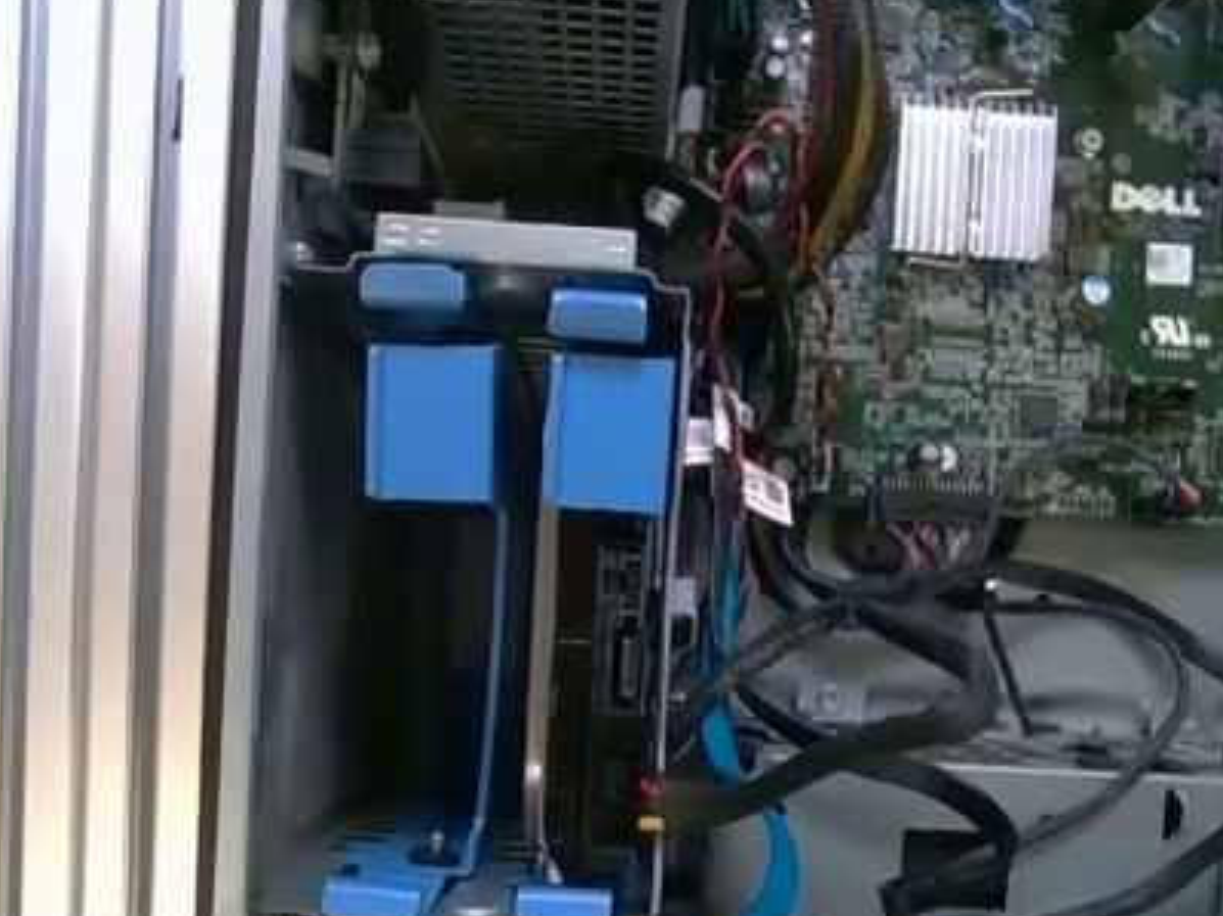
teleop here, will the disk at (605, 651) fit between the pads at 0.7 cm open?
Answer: Nope.
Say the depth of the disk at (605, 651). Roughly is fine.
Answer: About 21 cm.
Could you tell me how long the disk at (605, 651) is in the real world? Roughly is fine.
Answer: About 6 cm.
